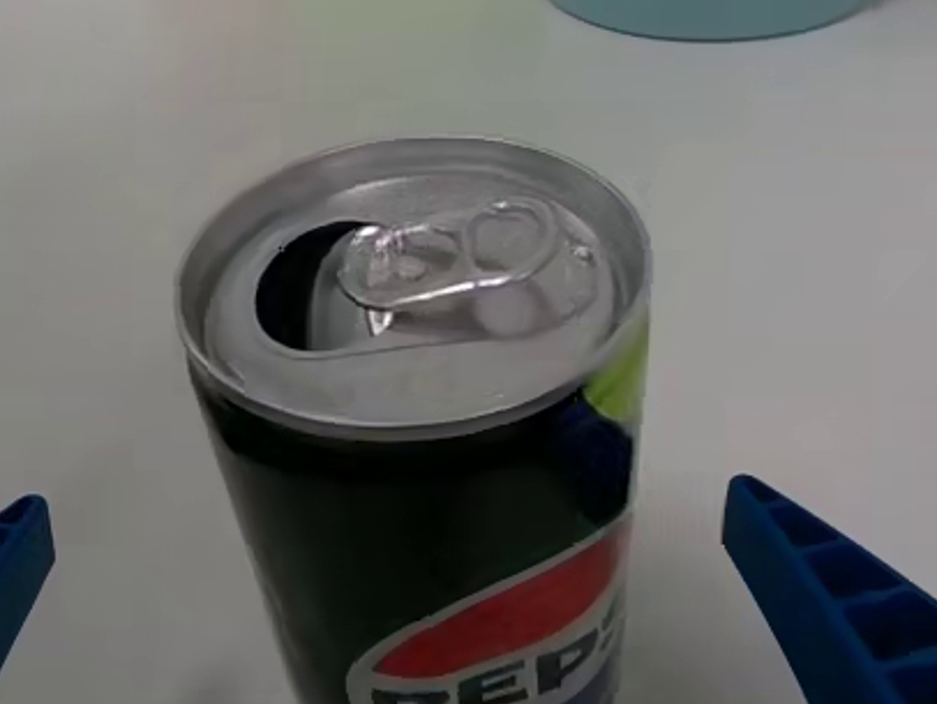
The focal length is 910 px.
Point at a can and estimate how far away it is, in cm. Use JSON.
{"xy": [425, 529], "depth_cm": 8.7}
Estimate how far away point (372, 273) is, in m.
0.101
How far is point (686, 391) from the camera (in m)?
0.215
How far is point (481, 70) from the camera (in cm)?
37.1
